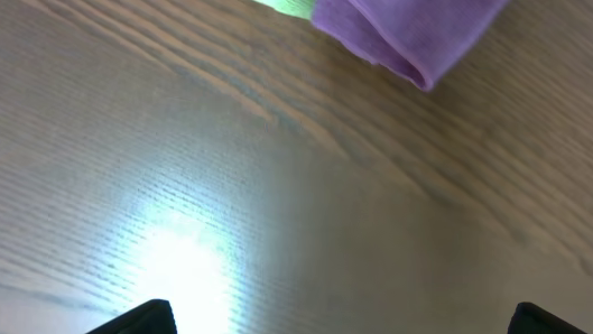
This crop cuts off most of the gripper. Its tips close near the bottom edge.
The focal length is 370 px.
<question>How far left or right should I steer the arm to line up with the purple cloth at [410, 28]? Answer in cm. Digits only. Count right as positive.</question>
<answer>4.2</answer>
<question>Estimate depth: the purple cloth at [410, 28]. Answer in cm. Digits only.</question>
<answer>20.5</answer>
